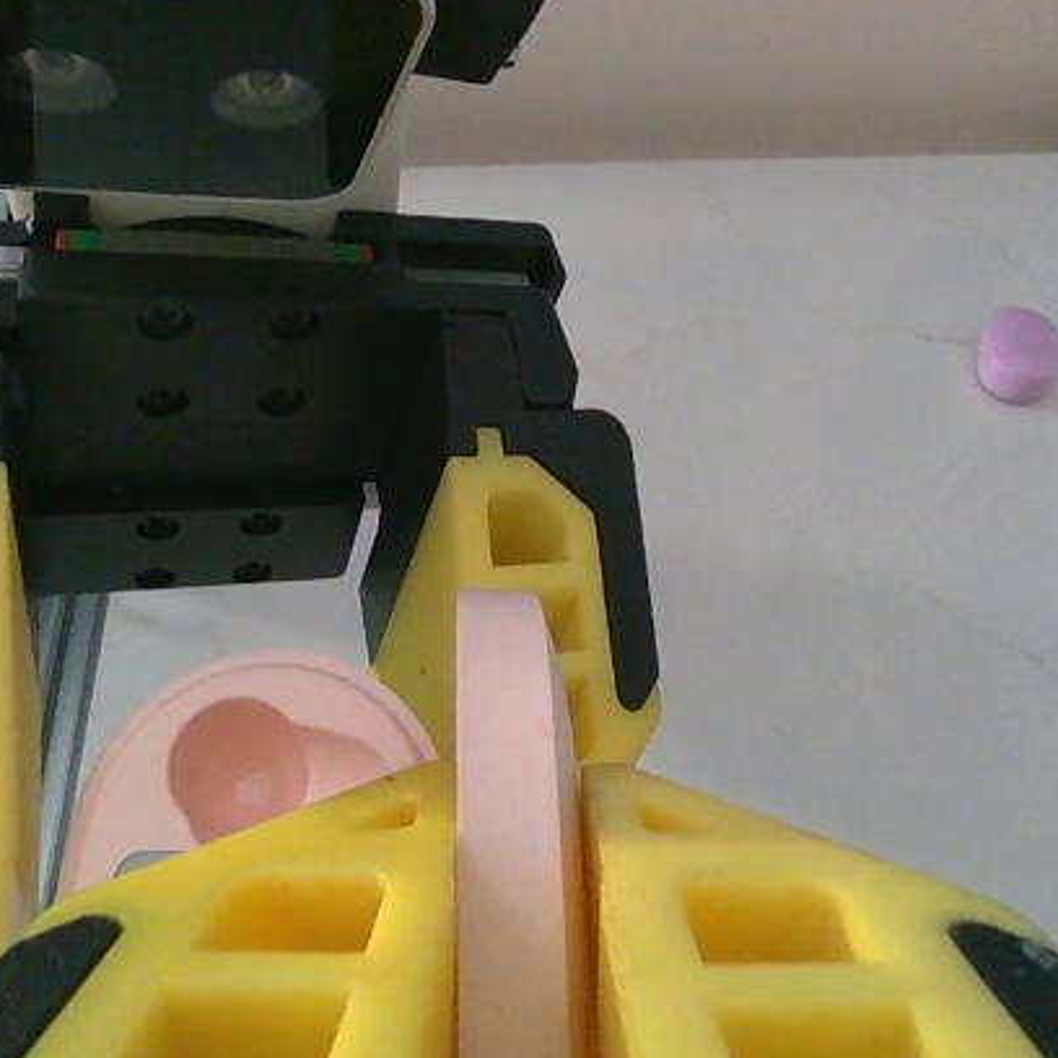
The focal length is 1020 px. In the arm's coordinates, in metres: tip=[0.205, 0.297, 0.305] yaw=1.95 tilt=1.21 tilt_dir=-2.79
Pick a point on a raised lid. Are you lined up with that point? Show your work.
Raised lid: at (517, 807)
Where the gripper would land if lowered vertically: (530, 810)
Offset right in the picture ≈ -0.003 m
Offset up in the picture ≈ -0.010 m
Picture right, in the arm's axes = (cos(yaw), sin(yaw)) = (cos(1.95), sin(1.95)) = (-0.370, 0.929)
Picture up, in the arm's axes = (-sin(yaw), cos(yaw)) = (-0.929, -0.370)
Move = offset right × picture right + offset up × picture up = -0.003 × (-0.370, 0.929) + (-0.010) × (-0.929, -0.370) = (0.010, 0.001) m
Goal = tip + move = (0.205, 0.297) + (0.010, 0.001) = (0.215, 0.298) m
Distance to move = √(0.010² + 0.001²) = 0.010 m
Lined up (within 0.02 m)? 0.010 < 0.02, so yes
